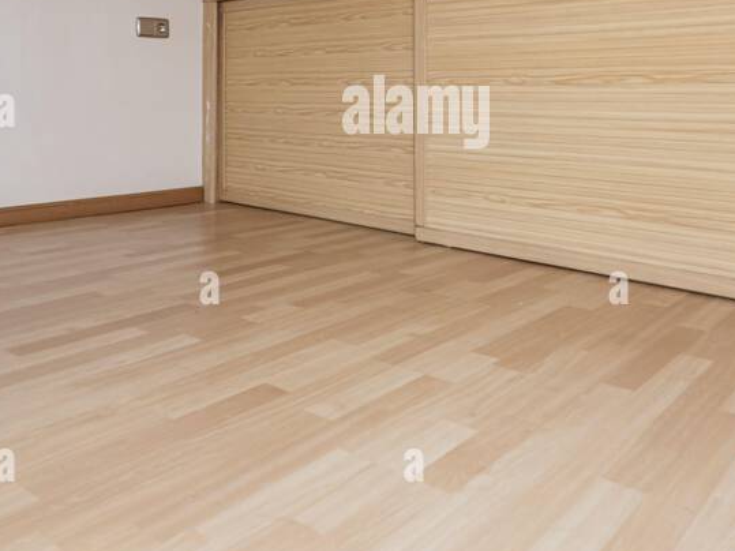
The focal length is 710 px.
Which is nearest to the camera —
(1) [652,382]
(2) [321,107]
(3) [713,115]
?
(1) [652,382]

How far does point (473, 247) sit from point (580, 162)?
3.01ft

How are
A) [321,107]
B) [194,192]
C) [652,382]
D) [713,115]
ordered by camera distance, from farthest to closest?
1. [194,192]
2. [321,107]
3. [713,115]
4. [652,382]

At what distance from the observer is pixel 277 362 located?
2562 millimetres

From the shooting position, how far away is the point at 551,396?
88.3 inches

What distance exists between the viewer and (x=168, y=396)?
2286mm

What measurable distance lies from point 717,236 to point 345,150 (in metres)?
2.73

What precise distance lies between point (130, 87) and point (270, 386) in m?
4.17

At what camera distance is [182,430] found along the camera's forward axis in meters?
2.07

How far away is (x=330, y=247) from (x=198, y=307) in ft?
4.68

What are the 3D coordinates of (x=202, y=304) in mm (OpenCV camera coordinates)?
(-714, 102, 3255)

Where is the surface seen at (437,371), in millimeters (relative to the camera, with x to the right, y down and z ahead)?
(244, 304, 2460)

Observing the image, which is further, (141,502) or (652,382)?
(652,382)

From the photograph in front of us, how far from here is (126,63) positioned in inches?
223

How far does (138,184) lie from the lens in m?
5.93

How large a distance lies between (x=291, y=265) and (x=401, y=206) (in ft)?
3.79

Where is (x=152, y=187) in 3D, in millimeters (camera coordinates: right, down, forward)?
(-1768, -774, 6017)

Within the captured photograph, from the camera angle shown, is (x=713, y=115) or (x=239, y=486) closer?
(x=239, y=486)

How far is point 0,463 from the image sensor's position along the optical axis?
1908 millimetres

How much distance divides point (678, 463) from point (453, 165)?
2.88 metres

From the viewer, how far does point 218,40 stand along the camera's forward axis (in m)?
6.09

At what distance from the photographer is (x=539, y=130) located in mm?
3933

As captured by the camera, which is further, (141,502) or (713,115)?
(713,115)
